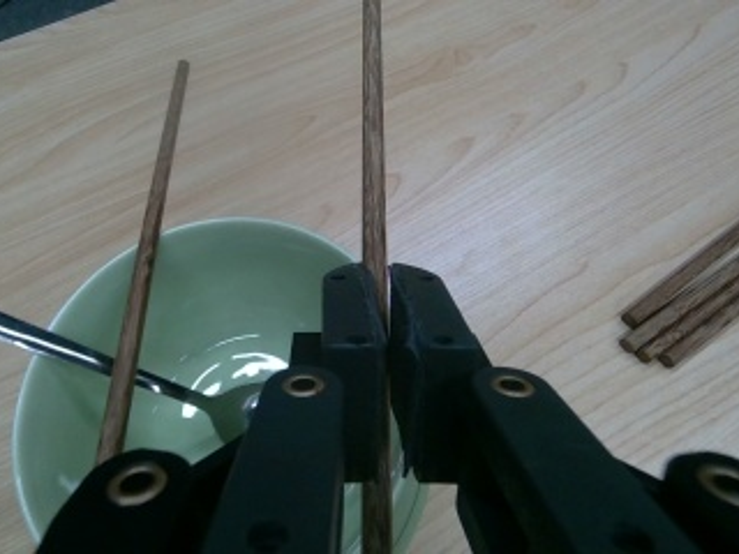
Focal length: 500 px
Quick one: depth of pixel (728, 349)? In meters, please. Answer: 0.234
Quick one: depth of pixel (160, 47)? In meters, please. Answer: 0.319
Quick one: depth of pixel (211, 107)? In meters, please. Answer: 0.295
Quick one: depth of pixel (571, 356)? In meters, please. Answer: 0.229
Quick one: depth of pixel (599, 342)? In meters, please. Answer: 0.233
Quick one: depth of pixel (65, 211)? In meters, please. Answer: 0.257
